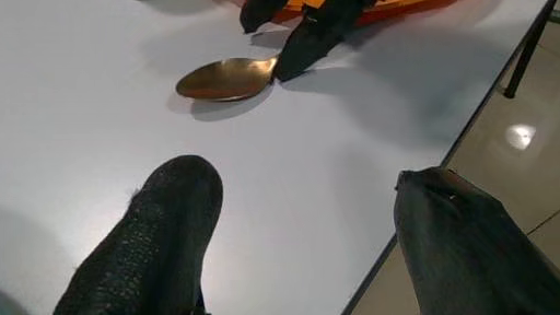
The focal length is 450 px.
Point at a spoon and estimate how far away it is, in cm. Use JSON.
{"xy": [236, 79], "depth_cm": 29.3}
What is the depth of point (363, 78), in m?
0.291
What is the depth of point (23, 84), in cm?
32.7
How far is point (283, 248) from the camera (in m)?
0.224
